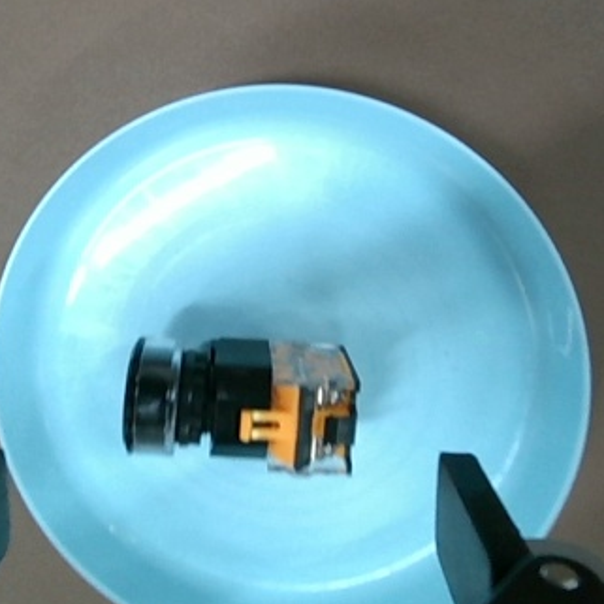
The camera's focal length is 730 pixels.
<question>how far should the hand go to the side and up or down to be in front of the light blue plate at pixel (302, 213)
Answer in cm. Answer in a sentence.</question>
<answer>Pointing the fingers straight at the light blue plate calls for a shift of 2.1 centimeters right and 5.8 centimeters up.</answer>
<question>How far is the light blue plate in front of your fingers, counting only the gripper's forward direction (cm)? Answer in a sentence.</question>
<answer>Moving straight along its axis, the tool tip reaches the level of the light blue plate after 6.8 centimeters.</answer>
